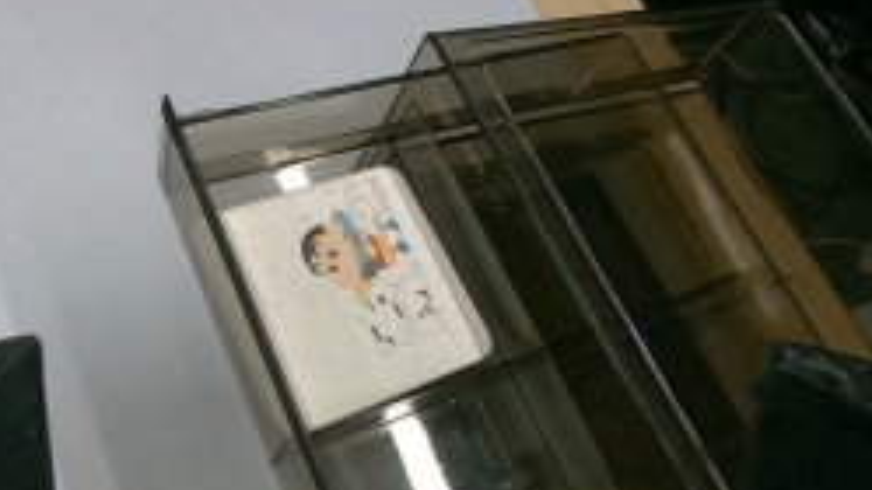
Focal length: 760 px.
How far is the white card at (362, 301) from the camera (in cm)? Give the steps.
True size ≈ 5.6 cm
Edge pixels: (313, 182), (401, 392)
Size in the image = √((401 - 313)² + (392 - 182)²) = 228 px
Depth = focal length · true size / size in the image = 760 · 5.6 / 228 = 18.7 cm
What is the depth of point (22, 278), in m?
0.24
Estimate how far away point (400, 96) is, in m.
0.19
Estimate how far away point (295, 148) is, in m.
0.18
